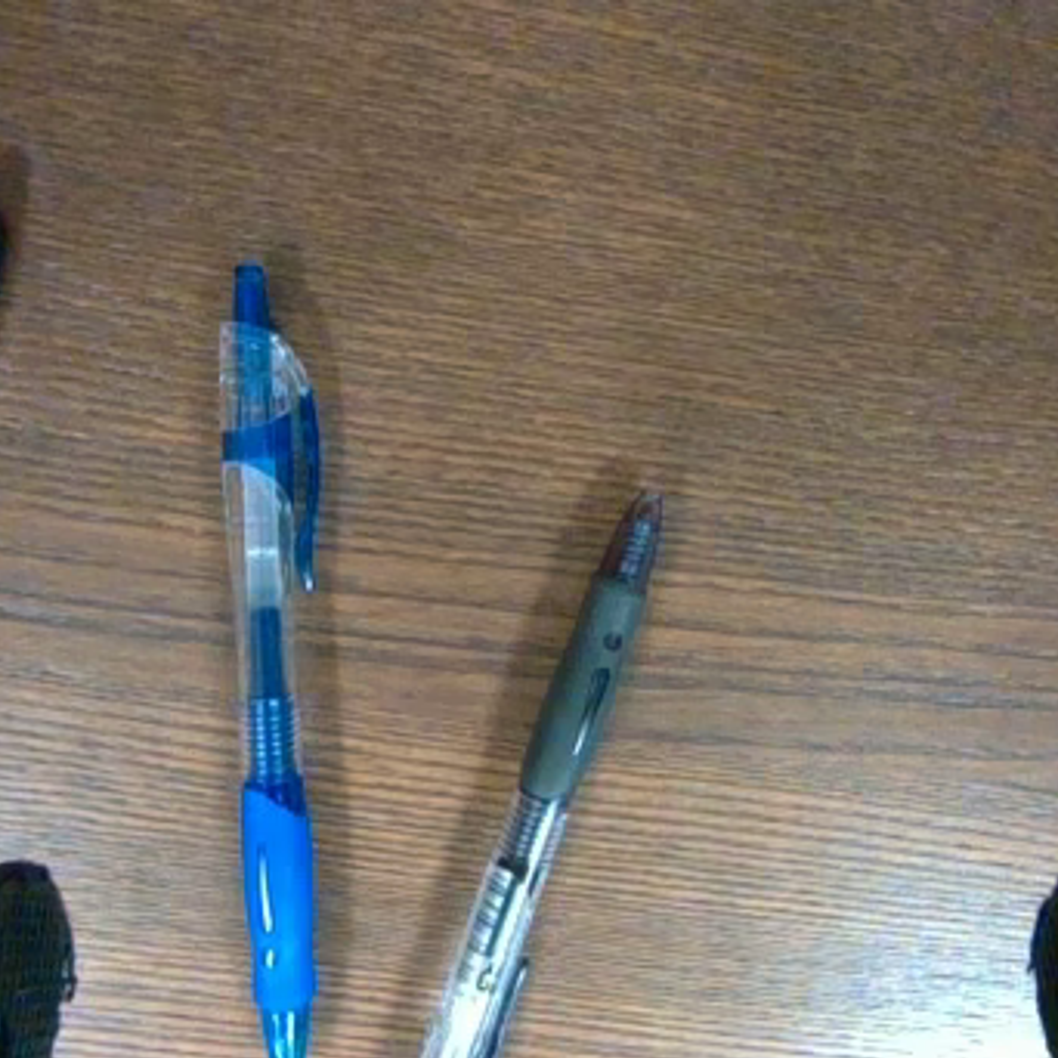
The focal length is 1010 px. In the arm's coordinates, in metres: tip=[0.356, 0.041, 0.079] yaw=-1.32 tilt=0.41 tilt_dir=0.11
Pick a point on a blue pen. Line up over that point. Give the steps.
Blue pen: at (267, 388)
Going straight down, the gripper lands at: (536, 726)
Gap right in the image ≈ -0.046 m
Gap up in the image ≈ 0.058 m
Image right, in the arm's axes = (cos(yaw), sin(yaw)) = (cos(-1.32), sin(-1.32)) = (0.248, -0.969)
Image up, in the arm's axes = (-sin(yaw), cos(yaw)) = (0.969, 0.248)
Move = gap right × image right + gap up × image up = -0.046 × (0.248, -0.969) + 0.058 × (0.969, 0.248) = (0.045, 0.059) m
Goal = tip + move = (0.356, 0.041) + (0.045, 0.059) = (0.401, 0.100) m
Length of the move = √(0.045² + 0.059²) = 0.074 m
Lined up before moving (within 0.02 m)? 0.074 ≥ 0.02, so no
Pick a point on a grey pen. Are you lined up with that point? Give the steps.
Grey pen: at (493, 969)
Going straight down, the gripper lands at: (536, 726)
Gap right in the image ≈ -0.008 m
Gap up in the image ≈ -0.043 m
Image right, in the arm's axes = (cos(yaw), sin(yaw)) = (cos(-1.32), sin(-1.32)) = (0.248, -0.969)
Image up, in the arm's axes = (-sin(yaw), cos(yaw)) = (0.969, 0.248)
Move = gap right × image right + gap up × image up = -0.008 × (0.248, -0.969) + (-0.043) × (0.969, 0.248) = (-0.044, -0.003) m
Goal = tip + move = (0.356, 0.041) + (-0.044, -0.003) = (0.312, 0.038) m
Length of the move = √((-0.044)² + (-0.003)²) = 0.044 m
Lined up (within 0.02 m)? 0.044 ≥ 0.02, so no
